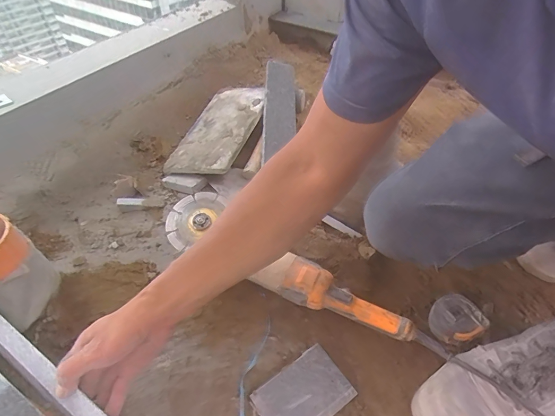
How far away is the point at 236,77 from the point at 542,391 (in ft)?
3.464

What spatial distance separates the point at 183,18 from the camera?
3.261 feet

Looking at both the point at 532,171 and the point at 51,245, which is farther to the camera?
the point at 51,245

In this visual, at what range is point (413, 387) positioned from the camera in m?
0.506

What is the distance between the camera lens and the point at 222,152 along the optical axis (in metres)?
0.758

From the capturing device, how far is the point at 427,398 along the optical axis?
0.447 m

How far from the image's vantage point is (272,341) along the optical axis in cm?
53.5

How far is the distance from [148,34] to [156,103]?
0.167 meters

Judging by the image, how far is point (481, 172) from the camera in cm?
41.1

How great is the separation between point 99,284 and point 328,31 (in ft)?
3.471

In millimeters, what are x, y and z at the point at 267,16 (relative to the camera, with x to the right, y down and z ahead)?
(-34, -653, 1224)

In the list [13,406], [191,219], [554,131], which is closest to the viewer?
[554,131]

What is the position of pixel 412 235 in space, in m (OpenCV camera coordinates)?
(0.171, 0.035, 0.453)

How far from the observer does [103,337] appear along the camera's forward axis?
39.5cm

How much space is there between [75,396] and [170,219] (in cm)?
25.5

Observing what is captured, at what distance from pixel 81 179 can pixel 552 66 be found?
2.655 ft

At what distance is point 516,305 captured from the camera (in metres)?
0.571

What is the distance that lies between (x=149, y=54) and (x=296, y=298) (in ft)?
2.335

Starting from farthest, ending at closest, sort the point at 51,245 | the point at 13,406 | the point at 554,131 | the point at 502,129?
the point at 51,245
the point at 502,129
the point at 13,406
the point at 554,131

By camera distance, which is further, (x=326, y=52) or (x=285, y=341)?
(x=326, y=52)

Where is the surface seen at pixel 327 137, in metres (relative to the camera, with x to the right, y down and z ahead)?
(0.047, -0.066, 0.337)

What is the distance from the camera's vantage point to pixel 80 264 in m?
0.625

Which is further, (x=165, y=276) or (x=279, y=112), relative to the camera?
(x=279, y=112)
